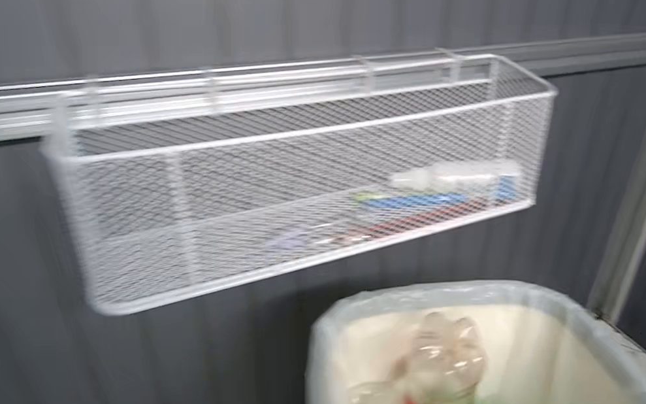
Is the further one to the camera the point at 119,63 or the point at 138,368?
the point at 138,368

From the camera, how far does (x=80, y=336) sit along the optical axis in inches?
17.48

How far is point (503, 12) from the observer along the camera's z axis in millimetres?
466

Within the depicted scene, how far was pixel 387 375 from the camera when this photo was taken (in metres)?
0.417

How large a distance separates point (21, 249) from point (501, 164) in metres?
0.423

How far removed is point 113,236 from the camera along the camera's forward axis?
28.1 centimetres

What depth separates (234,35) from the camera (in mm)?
377

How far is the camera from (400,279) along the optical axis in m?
0.581

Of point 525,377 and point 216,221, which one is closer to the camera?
point 216,221

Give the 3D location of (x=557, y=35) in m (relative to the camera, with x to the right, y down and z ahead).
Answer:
(0.279, -0.184, 0.507)

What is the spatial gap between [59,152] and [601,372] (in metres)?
0.413

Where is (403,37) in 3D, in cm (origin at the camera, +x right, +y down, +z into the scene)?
(8.2, -15.2, 43.5)

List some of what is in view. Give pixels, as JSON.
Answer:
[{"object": "mesh basket", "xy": [196, 223]}]

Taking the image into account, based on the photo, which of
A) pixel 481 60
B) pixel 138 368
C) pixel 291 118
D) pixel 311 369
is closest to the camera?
pixel 311 369

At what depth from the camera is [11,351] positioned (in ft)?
1.387

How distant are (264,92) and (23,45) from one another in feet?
0.569

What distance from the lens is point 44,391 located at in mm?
453

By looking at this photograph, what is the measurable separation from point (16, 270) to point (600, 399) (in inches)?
19.61
